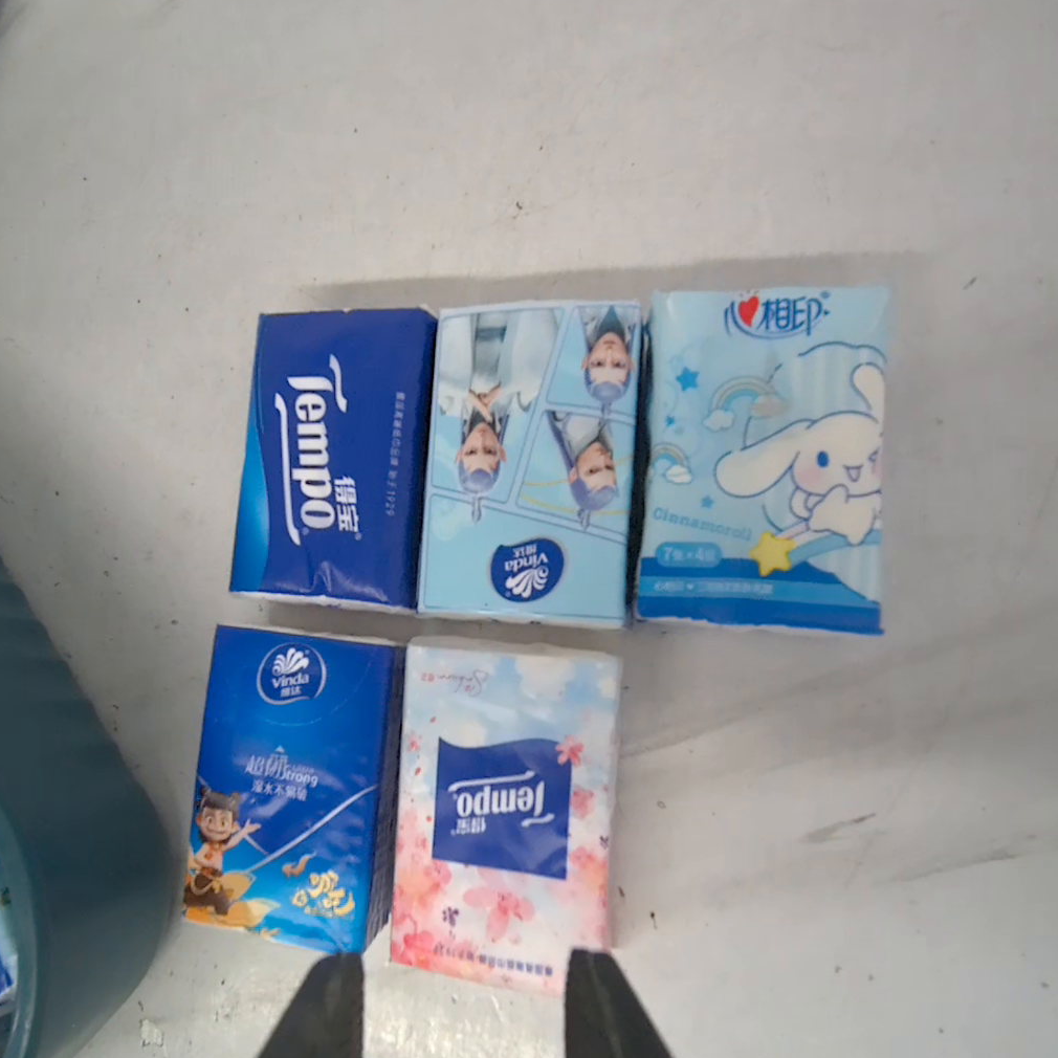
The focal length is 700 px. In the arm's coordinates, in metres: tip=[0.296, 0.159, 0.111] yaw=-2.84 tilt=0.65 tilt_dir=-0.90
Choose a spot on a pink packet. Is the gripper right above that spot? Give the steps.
Pink packet: pixel (502, 802)
Where the gripper would land: (544, 870)
Error right in the image ≈ -0.010 m
Error up in the image ≈ 0.014 m
Image right, in the arm's axes = (cos(yaw), sin(yaw)) = (cos(-2.84), sin(-2.84)) = (-0.955, -0.297)
Image up, in the arm's axes = (-sin(yaw), cos(yaw)) = (0.297, -0.955)
Move = error right * image right + error up * image up = -0.010 * (-0.955, -0.297) + 0.014 * (0.297, -0.955) = (0.014, -0.010) m
Goal = tip + move = (0.296, 0.159) + (0.014, -0.010) = (0.310, 0.149) m
Length of the move = sqrt(0.014^2 + (-0.010)^2) = 0.017 m
Lined up (within 0.02 m)? 0.017 < 0.02, so yes
